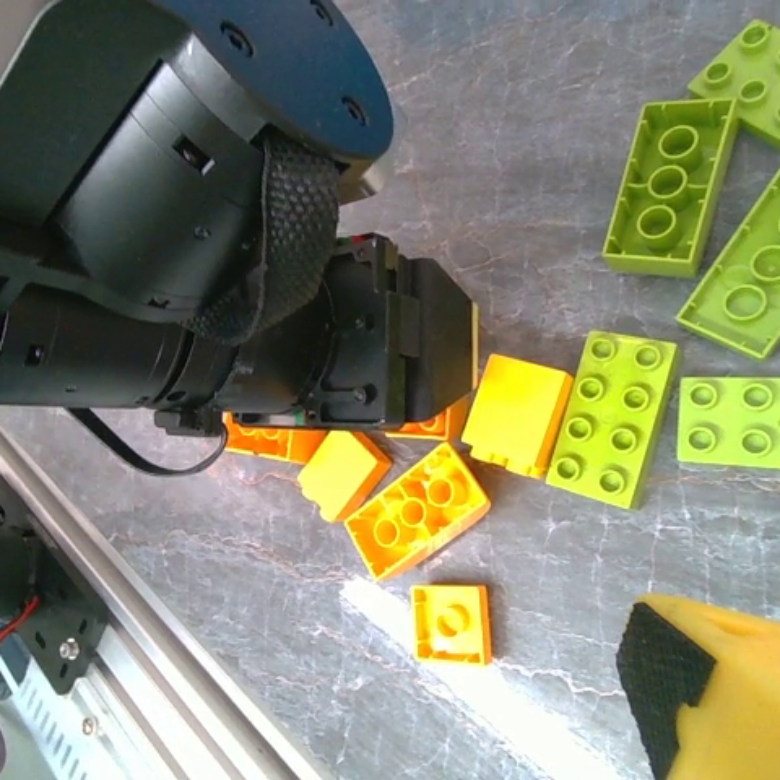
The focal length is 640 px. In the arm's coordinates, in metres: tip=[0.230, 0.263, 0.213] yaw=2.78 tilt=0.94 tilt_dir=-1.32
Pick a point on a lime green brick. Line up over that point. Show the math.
Lime green brick: at (740, 421)
Spot straight below the gripper: (623, 580)
Gap right in the picture ≈ 0.047 m
Gap up in the picture ≈ 0.055 m
Picture right, in the arm's axes = (cos(yaw), sin(yaw)) = (cos(2.78), sin(2.78)) = (-0.935, 0.354)
Picture up, in the arm's axes = (-sin(yaw), cos(yaw)) = (-0.354, -0.935)
Move = gap right · picture right + gap up · picture up = 0.047 · (-0.935, 0.354) + 0.055 · (-0.354, -0.935) = (-0.063, -0.035) m
Target = tip + move = (0.230, 0.263) + (-0.063, -0.035) = (0.167, 0.228) m
Length of the move = √((-0.063)² + (-0.035)²) = 0.072 m
Lined up before the move (within 0.02 m)? 0.072 ≥ 0.02, so no
